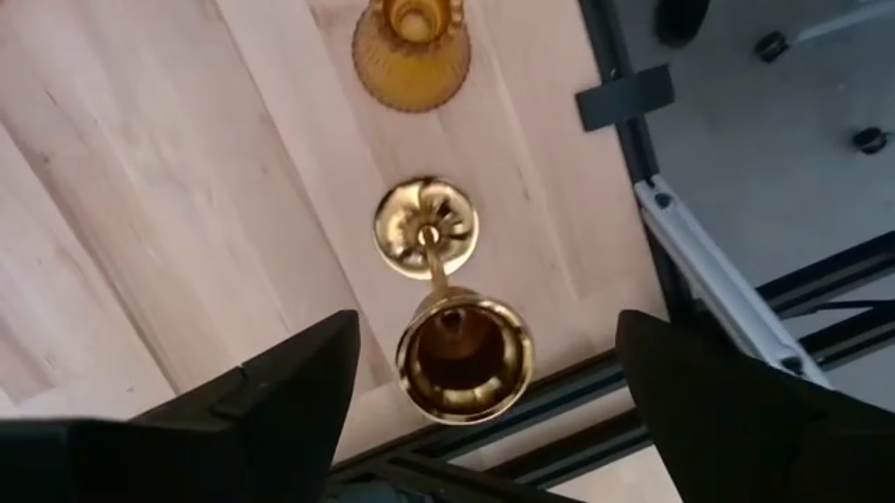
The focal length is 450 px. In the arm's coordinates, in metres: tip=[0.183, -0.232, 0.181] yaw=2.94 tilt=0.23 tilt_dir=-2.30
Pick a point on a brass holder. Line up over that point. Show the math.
Brass holder: pixel (464, 361)
Spot straight below the gripper: (488, 328)
Gap right in the image ≈ -0.006 m
Gap up in the image ≈ -0.009 m
Image right, in the arm's axes = (cos(yaw), sin(yaw)) = (cos(2.94), sin(2.94)) = (-0.980, 0.200)
Image up, in the arm's axes = (-sin(yaw), cos(yaw)) = (-0.200, -0.980)
Move = gap right × image right + gap up × image up = -0.006 × (-0.980, 0.200) + (-0.009) × (-0.200, -0.980) = (0.008, 0.008) m
Target = tip + move = (0.183, -0.232) + (0.008, 0.008) = (0.191, -0.224) m
Length of the move = √(0.008² + 0.008²) = 0.011 m
Lined up already (within 0.02 m)? 0.011 < 0.02, so yes
